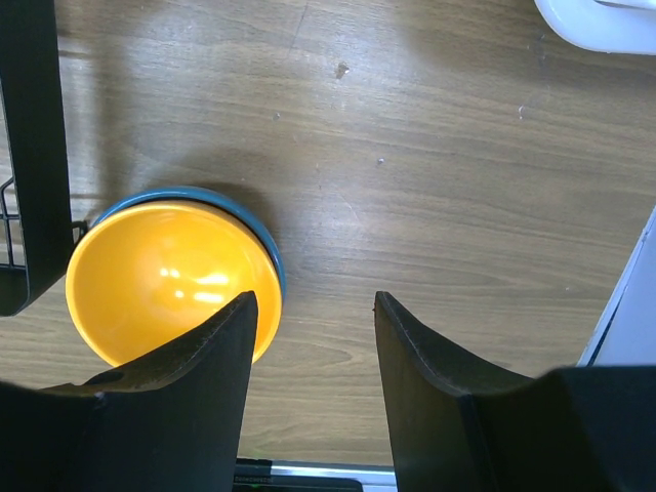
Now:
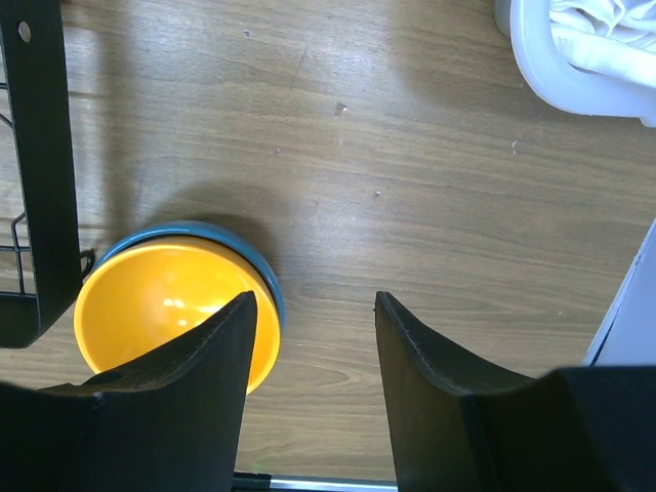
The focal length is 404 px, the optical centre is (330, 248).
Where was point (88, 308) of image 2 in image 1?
[80, 274]
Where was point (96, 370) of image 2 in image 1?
[90, 344]
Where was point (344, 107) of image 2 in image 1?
[346, 69]
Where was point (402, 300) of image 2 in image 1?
[406, 275]
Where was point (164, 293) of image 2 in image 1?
[160, 262]
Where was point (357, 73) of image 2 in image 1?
[359, 33]
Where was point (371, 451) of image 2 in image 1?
[375, 435]
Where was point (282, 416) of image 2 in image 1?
[283, 398]
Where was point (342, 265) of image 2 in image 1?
[345, 238]
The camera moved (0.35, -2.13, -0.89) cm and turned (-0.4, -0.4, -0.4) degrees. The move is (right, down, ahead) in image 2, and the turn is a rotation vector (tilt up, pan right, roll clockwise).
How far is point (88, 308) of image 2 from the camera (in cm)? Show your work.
In image 1: (80, 274)
Lens distortion: small
Corrected for the turn = (80, 274) rotated by (0.4, 0.4, 0.4) degrees = (84, 269)
Parallax in y = 269 − 308 = -39 px
Pixels from centre = 269 − 248 = 21 px
Depth = (focal length × move down − pixels from centre × move ahead) / parallax = (404 × (-2.13) − 21 × (-0.89)) / (-39) = (-860.52 − (-18.69)) / (-39) = -841.83 / (-39) = 21.6 cm
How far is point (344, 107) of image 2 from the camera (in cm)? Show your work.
In image 1: (346, 69)
Lens distortion: small
Corrected for the turn = (346, 69) rotated by (0.4, 0.4, 0.4) degrees = (350, 66)
Parallax in y = 66 − 107 = -41 px
Pixels from centre = 66 − 248 = -182 px
Depth = (focal length × move down − pixels from centre × move ahead) / parallax = (404 × (-2.13) − (-182) × (-0.89)) / (-41) = (-860.52 − 161.98) / (-41) = -1022.5 / (-41) = 24.9 cm
